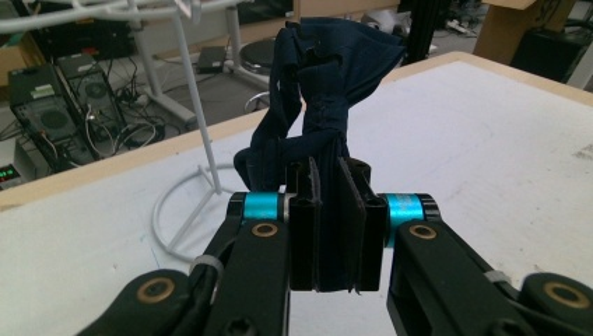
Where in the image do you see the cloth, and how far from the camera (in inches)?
x=329, y=90, 4 in
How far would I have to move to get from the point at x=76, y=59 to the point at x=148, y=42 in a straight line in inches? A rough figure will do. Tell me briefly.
Approximately 14 in.
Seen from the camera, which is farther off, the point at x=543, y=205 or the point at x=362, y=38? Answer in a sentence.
The more distant is the point at x=543, y=205.
